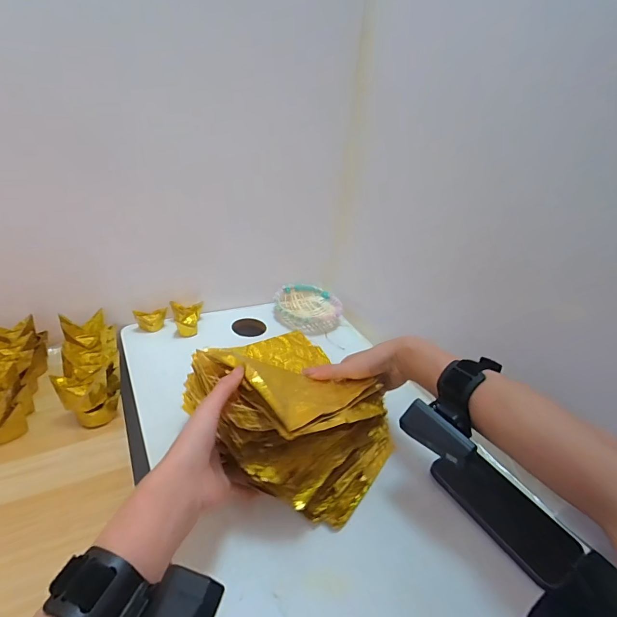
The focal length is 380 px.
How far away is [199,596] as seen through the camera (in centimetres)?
21.3

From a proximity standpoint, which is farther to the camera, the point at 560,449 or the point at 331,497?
the point at 331,497

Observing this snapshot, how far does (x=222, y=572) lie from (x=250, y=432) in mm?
120

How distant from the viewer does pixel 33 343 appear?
50.5 cm

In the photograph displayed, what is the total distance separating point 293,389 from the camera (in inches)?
15.21

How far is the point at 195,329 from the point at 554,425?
0.502 meters

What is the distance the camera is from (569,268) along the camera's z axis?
1.011 feet

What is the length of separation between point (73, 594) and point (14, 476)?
0.300 m

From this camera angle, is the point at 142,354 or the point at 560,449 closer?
the point at 560,449

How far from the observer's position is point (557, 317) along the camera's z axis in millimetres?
346

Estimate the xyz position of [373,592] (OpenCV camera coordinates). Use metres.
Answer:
(0.057, 0.249, 0.333)

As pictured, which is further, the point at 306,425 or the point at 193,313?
the point at 193,313

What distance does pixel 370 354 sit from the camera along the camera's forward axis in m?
0.429

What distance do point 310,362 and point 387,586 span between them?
0.232 m

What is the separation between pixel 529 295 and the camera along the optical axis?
37.8 cm

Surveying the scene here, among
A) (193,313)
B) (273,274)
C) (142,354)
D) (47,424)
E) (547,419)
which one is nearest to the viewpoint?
(547,419)

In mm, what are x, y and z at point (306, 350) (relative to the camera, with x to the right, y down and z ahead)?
(-2, 52, 476)

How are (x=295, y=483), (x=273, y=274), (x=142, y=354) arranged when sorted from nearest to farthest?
(x=295, y=483) → (x=142, y=354) → (x=273, y=274)

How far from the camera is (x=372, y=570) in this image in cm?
34.9

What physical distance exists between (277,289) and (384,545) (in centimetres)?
46.3

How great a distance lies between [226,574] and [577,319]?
36.7 centimetres

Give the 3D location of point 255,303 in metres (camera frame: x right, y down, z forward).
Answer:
(-0.100, -0.009, 0.713)

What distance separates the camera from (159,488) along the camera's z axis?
10.48 inches
